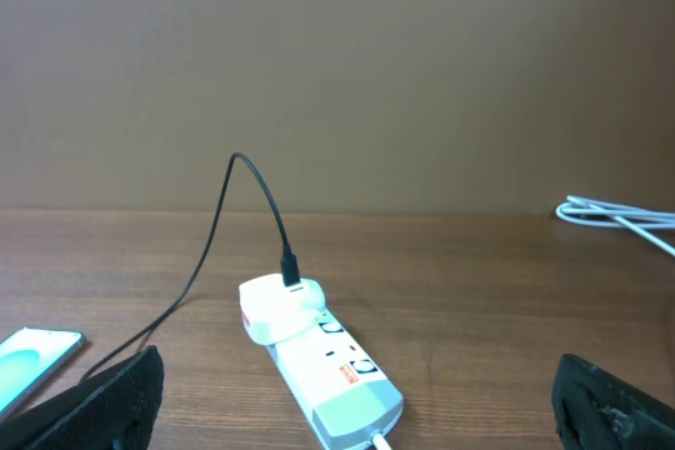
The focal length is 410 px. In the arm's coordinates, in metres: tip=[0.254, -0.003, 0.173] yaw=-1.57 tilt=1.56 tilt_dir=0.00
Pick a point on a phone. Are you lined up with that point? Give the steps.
Phone: at (14, 369)
Going straight down, the gripper lands: below the image
Offset right in the image ≈ -0.281 m
Offset up in the image ≈ 0.175 m
Image right, in the arm's axes = (cos(yaw), sin(yaw)) = (cos(-1.57), sin(-1.57)) = (0.001, -1.000)
Image up, in the arm's axes = (-sin(yaw), cos(yaw)) = (1.000, 0.001)
Move = offset right × image right + offset up × image up = -0.281 × (0.001, -1.000) + 0.175 × (1.000, 0.001) = (0.175, 0.281) m
Goal = tip + move = (0.254, -0.003) + (0.175, 0.281) = (0.429, 0.278) m
Distance to move = √(0.175² + 0.281²) = 0.331 m
Lined up (within 0.02 m)? 0.331 ≥ 0.02, so no
